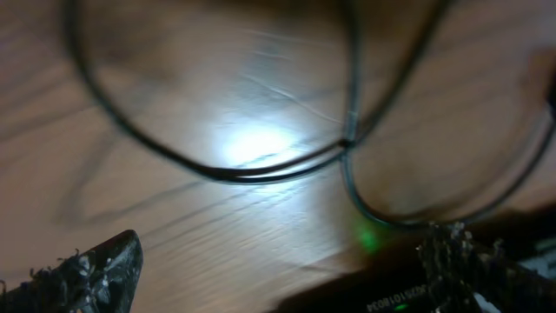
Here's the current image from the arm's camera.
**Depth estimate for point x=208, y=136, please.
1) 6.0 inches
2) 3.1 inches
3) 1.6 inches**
1

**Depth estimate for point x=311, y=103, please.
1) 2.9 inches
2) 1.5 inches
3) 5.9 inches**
3

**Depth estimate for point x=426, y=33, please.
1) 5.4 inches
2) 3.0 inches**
1

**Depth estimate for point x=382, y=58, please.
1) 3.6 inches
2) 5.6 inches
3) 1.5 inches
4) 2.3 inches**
2

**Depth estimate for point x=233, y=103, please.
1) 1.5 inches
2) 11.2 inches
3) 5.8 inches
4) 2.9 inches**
3

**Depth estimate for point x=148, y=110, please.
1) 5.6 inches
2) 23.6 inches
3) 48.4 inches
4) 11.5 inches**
1

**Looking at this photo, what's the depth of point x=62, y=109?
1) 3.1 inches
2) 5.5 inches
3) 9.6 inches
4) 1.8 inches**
2

